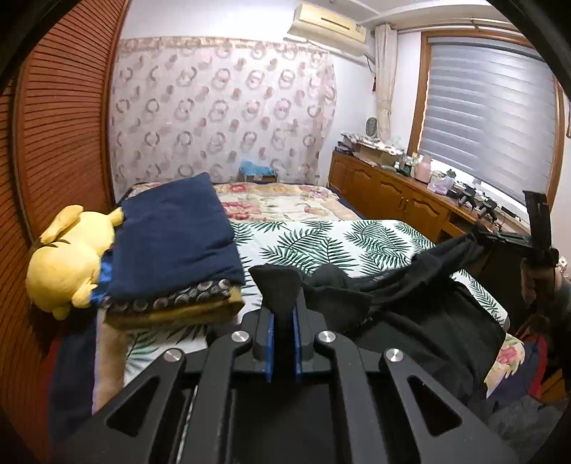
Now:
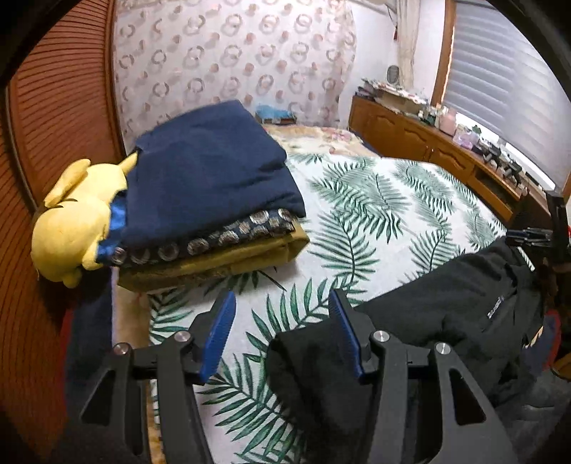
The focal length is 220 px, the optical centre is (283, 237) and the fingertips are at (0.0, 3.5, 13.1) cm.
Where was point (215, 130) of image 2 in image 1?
[181, 206]
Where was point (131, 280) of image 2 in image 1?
[114, 321]
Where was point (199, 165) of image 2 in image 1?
[165, 239]
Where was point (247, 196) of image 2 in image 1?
[196, 269]
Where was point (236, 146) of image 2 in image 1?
[195, 224]
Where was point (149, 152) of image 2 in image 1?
[130, 221]
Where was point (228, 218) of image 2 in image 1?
[183, 285]
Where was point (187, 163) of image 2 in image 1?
[157, 236]
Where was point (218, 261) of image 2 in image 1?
[175, 314]
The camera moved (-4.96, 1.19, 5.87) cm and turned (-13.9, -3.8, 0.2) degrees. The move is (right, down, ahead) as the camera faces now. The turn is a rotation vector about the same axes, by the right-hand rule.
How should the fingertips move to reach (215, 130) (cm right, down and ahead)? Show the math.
In image 1: (181, 206)
Lens distortion: too large to triangulate
Depth ≈ 24.1 cm
Right of the camera ≈ -8.4 cm
Down from the camera ≈ -13.3 cm
Offset = (right, down, depth) − fingertips = (-8.4, -13.3, 24.1) − (0.0, 3.5, 13.1) = (-8.4, -16.8, 11.0) cm
Between the fingers? no
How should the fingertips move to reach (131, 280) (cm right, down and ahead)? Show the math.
In image 1: (114, 321)
Lens distortion: too large to triangulate
Depth ≈ 14.9 cm
Right of the camera ≈ -12.7 cm
Down from the camera ≈ 3.6 cm
Offset = (right, down, depth) − fingertips = (-12.7, 3.6, 14.9) − (0.0, 3.5, 13.1) = (-12.7, 0.1, 1.8) cm
Between the fingers? no
